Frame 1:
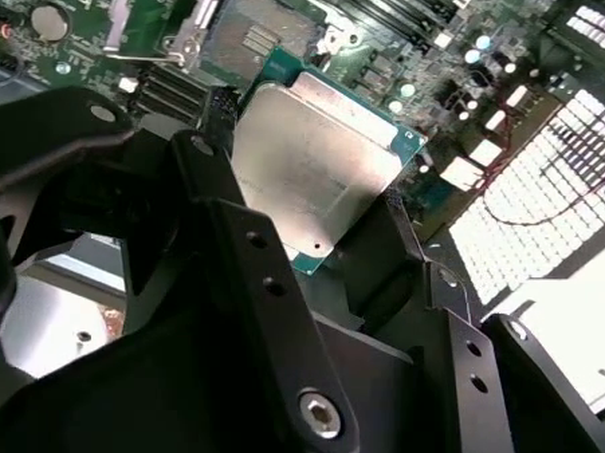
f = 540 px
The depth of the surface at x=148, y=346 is 71 millimetres.
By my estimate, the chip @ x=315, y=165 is 144 millimetres from the camera.
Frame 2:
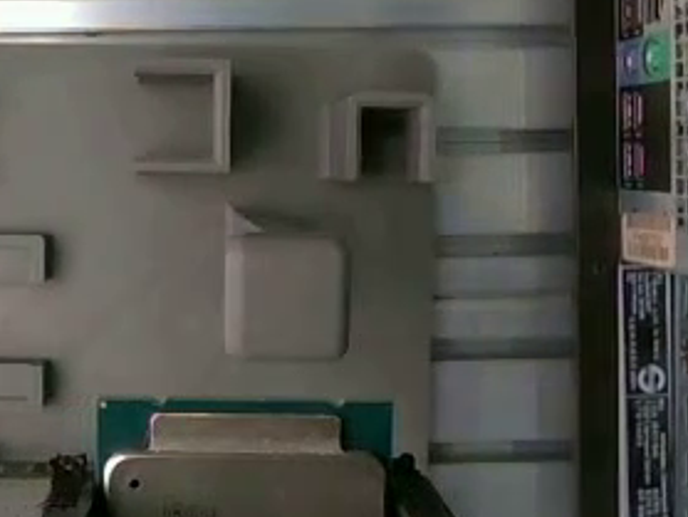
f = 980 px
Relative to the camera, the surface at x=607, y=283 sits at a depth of 378 millimetres.
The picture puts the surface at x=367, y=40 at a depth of 373 millimetres.
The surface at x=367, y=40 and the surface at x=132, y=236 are 115 millimetres apart.
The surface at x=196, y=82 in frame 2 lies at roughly 351 millimetres from the camera.
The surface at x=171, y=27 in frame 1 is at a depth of 313 millimetres.
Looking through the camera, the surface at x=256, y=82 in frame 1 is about 137 millimetres away.
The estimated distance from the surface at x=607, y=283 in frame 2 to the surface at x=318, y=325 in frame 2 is 177 millimetres.
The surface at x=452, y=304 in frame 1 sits 121 millimetres from the camera.
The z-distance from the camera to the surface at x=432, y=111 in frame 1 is 354 millimetres.
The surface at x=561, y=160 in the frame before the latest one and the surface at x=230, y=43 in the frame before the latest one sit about 197 millimetres from each other.
